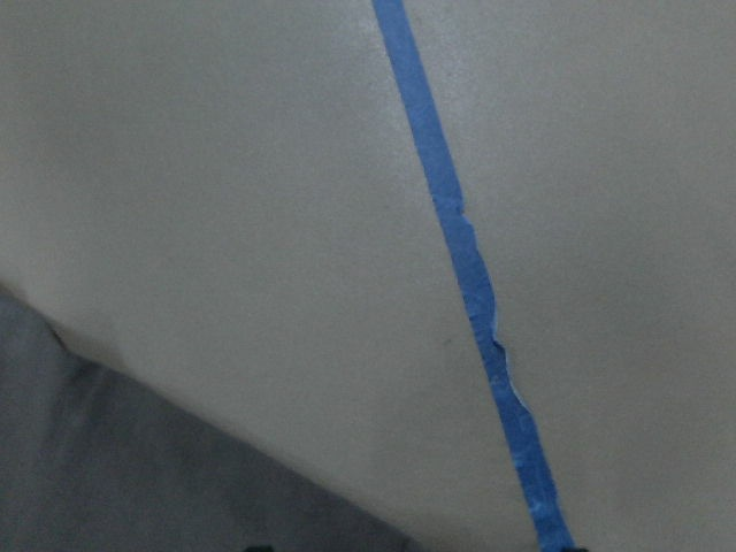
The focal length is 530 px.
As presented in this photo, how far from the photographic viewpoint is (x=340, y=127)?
185mm

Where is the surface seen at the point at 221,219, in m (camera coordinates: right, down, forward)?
(-0.052, -0.019, 0.186)

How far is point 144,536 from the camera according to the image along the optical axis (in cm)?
17.7

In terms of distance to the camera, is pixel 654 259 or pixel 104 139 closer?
pixel 654 259

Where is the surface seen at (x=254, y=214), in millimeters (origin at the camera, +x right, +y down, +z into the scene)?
(-40, -21, 185)

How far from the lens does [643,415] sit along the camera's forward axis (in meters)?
0.165

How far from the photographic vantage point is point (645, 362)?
166mm

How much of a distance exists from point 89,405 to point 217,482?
0.053 meters

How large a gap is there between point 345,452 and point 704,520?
0.365ft

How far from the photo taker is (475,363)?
0.564 ft

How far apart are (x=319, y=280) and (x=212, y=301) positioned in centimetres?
3.8

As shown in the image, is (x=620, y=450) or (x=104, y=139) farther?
(x=104, y=139)

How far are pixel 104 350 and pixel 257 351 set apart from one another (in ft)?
0.181

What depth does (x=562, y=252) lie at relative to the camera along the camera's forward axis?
6.80 inches

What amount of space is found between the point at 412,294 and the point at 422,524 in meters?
0.073

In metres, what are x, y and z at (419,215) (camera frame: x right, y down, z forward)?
(0.017, -0.020, 0.179)

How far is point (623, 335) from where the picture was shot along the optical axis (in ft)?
0.551

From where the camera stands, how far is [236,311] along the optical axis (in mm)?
182

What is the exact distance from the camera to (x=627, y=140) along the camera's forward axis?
174 millimetres

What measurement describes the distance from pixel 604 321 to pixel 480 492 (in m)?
0.067
